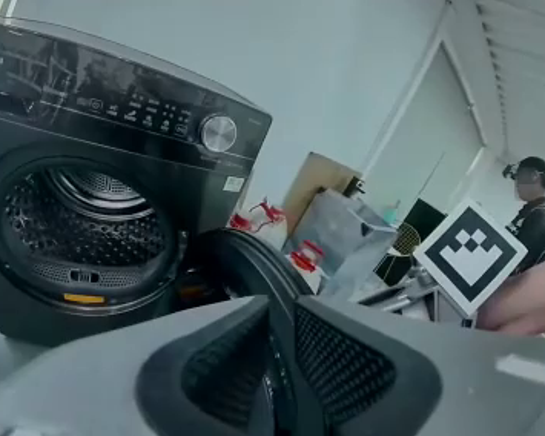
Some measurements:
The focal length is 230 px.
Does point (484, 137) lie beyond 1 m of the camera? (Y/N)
Y.
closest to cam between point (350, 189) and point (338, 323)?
Point (338, 323).
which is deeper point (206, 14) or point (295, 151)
Point (295, 151).
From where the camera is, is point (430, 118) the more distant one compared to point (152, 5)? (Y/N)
Y.
